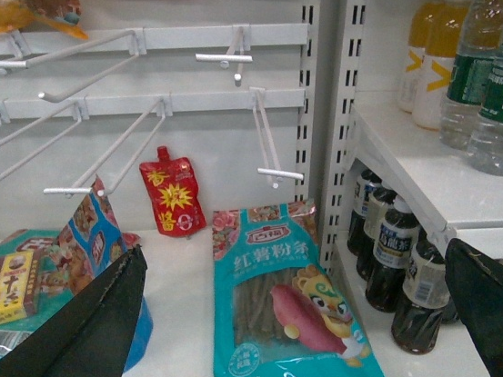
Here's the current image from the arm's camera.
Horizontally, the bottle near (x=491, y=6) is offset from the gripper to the right.
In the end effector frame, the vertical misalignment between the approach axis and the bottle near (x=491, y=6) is 1.4 in up.
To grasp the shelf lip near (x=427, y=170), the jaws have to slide right.
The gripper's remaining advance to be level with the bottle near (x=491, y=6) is 13.9 in.
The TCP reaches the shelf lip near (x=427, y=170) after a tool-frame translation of 7.2 in right, 5.1 in down and 11.4 in forward.
